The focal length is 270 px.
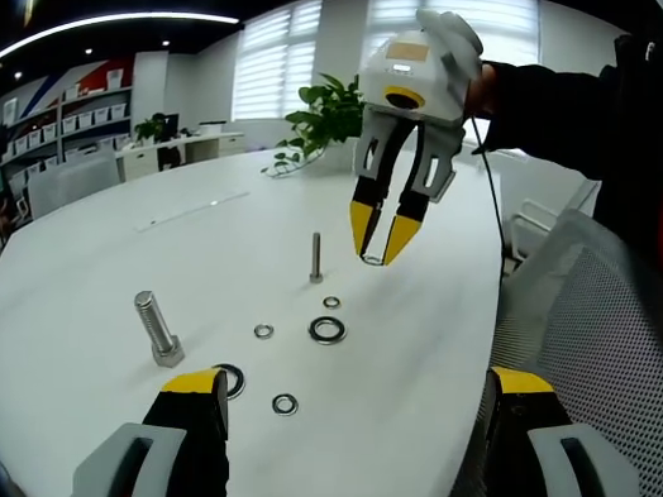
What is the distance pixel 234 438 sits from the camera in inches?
5.67

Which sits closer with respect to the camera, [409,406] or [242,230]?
[409,406]

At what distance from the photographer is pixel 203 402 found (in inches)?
2.84

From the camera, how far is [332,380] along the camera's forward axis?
199 millimetres

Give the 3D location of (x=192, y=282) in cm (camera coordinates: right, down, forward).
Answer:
(-17.4, 4.1, 30.1)

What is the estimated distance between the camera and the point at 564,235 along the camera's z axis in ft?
0.788

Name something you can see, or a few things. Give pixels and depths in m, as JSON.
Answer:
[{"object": "small upright bolt", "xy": [315, 256], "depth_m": 0.305}]

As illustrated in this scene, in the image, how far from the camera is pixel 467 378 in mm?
197

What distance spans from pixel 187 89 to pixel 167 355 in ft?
19.803

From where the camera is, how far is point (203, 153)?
2949 mm

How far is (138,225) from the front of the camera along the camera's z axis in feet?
1.471

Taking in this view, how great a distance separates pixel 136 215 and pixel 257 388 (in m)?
0.538

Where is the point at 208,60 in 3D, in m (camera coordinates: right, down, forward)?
(-2.419, -3.609, 3.780)

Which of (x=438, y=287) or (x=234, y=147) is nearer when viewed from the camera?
(x=438, y=287)

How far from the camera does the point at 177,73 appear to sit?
154.24 inches

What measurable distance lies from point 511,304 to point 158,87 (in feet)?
19.586

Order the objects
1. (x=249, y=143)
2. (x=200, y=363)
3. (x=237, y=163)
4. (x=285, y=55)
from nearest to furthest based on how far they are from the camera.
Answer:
(x=200, y=363)
(x=237, y=163)
(x=285, y=55)
(x=249, y=143)
